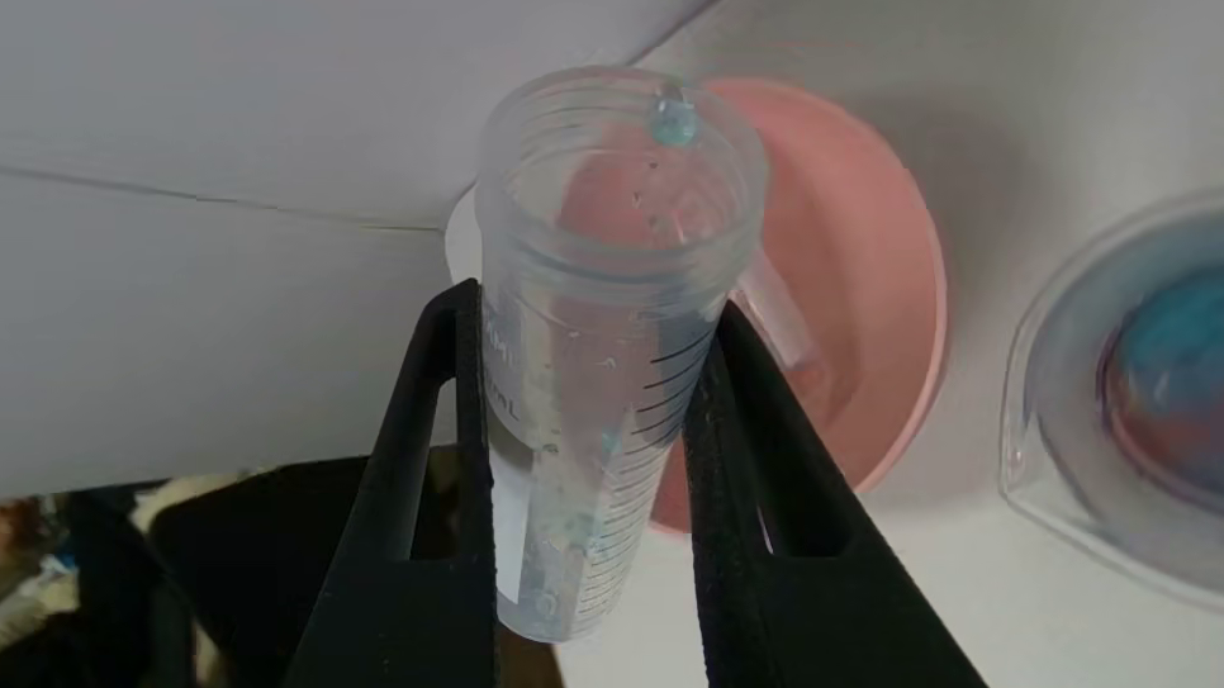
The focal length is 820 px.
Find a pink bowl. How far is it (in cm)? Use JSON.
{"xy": [850, 235], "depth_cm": 29.1}
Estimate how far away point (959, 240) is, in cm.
28.3
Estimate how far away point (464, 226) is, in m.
0.449
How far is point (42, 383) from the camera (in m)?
0.497
